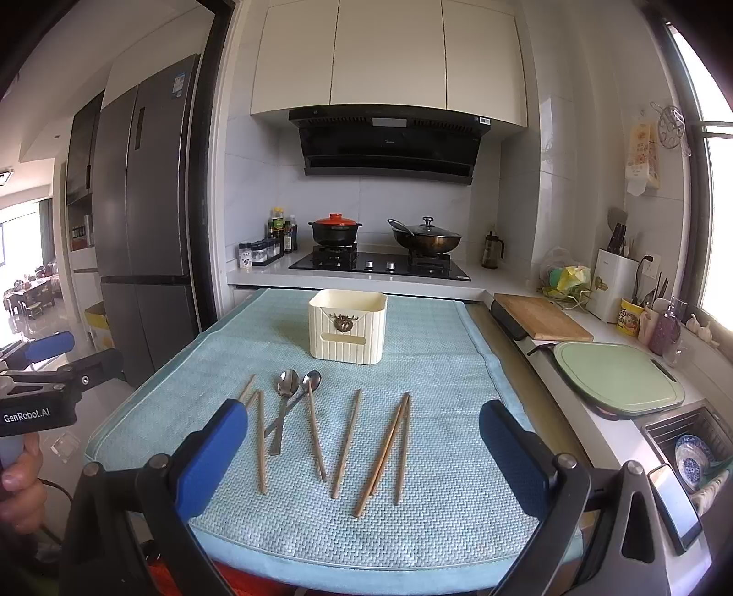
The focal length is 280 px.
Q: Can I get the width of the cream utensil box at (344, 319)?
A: ~6.3 inches
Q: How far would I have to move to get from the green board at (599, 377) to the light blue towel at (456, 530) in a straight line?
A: ~16.7 inches
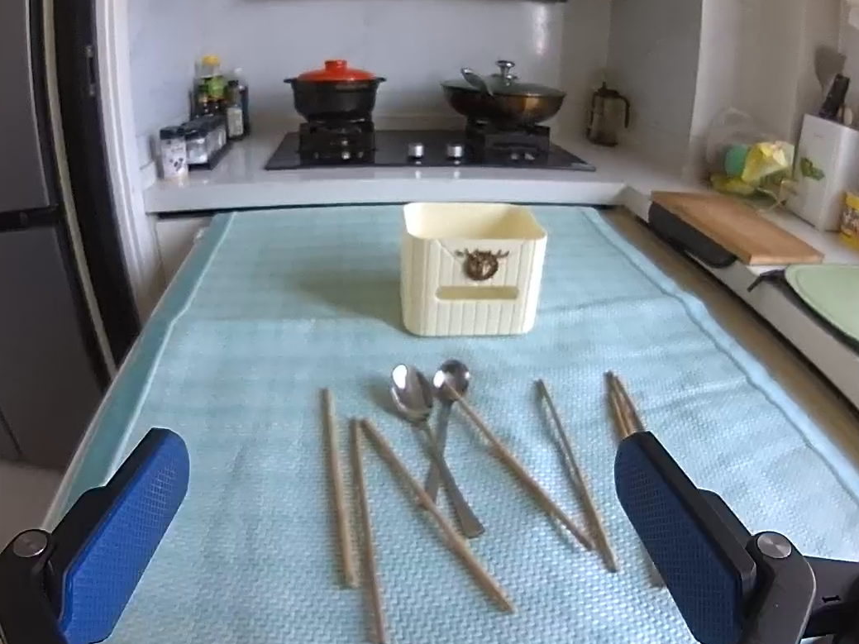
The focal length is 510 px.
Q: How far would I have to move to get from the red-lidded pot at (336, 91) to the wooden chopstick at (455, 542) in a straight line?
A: ~40.3 inches
